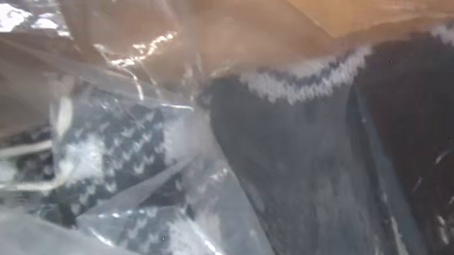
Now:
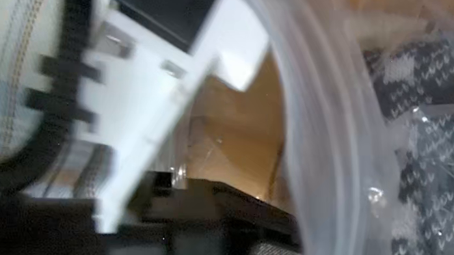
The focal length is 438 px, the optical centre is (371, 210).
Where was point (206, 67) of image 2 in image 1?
moved
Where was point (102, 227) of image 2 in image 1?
out of view
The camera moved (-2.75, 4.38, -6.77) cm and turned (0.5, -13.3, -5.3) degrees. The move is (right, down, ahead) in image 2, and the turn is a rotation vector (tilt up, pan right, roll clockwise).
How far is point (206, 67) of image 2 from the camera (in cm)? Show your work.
In image 1: it moved, so can't triangulate
Depth ≈ 13.5 cm
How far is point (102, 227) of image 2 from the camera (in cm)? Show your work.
In image 1: out of view, so can't triangulate
Depth ≈ 14.1 cm
